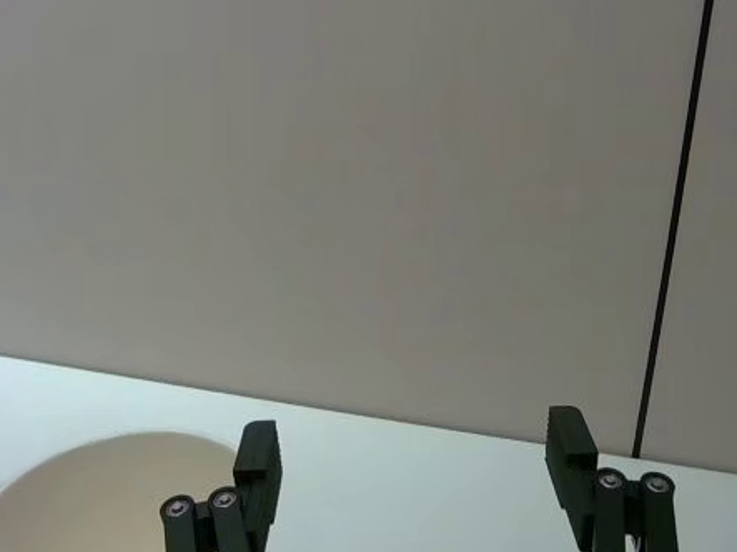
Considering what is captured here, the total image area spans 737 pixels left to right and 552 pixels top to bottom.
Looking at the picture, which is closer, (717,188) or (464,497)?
(717,188)

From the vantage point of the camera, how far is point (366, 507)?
0.382 metres

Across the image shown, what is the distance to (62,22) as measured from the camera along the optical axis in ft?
1.335

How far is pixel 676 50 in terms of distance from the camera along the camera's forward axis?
31.1 cm

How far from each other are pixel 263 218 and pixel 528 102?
0.180 meters

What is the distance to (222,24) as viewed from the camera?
1.235 ft

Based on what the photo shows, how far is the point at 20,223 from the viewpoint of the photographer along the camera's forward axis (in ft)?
1.586

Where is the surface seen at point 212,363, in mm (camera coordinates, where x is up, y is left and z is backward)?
(-63, 112, -482)

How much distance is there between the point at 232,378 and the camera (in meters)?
0.483

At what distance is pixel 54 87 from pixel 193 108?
102 mm

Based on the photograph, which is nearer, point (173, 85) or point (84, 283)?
point (173, 85)

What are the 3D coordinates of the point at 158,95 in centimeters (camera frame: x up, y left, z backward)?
(11.3, 13.0, -40.8)

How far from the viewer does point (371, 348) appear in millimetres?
437

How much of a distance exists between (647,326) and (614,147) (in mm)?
109

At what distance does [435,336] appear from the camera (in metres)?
0.419

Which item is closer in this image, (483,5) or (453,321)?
(483,5)

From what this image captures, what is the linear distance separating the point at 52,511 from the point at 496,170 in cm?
26.3

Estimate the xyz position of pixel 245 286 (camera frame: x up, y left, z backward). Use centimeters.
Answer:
(-0.7, 8.2, -44.7)

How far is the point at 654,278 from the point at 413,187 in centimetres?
14.6

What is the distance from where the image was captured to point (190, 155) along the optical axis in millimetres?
418

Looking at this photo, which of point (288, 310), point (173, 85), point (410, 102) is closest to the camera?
point (410, 102)

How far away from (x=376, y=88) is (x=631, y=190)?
151mm

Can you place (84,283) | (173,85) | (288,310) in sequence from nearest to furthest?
(173,85), (288,310), (84,283)
